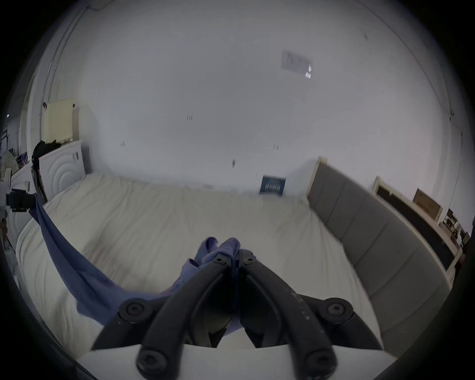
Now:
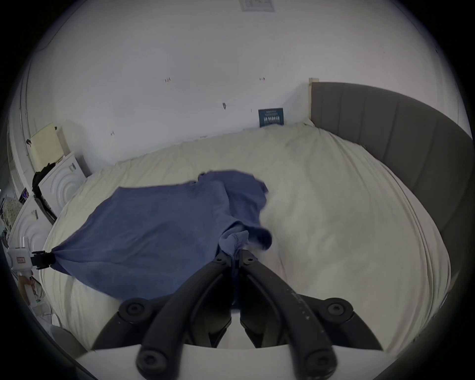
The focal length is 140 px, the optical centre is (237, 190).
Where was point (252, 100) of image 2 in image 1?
[260, 165]
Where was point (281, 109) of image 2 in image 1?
[284, 180]
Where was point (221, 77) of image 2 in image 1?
[239, 135]
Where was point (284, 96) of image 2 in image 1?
[291, 168]
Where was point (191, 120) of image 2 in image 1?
[199, 166]
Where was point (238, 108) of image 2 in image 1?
[245, 170]
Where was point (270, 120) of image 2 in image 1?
[270, 188]
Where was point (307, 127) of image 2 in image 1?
[302, 206]
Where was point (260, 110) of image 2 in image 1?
[264, 177]
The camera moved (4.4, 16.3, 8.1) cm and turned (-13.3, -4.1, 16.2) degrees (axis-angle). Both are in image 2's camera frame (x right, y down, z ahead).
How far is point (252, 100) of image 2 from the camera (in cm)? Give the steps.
In image 1: (260, 165)
Lens distortion: too large to triangulate
Estimated depth: about 81.1 cm
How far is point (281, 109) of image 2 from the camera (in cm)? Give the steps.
In image 1: (284, 180)
Lens distortion: too large to triangulate
Estimated depth: about 85.0 cm
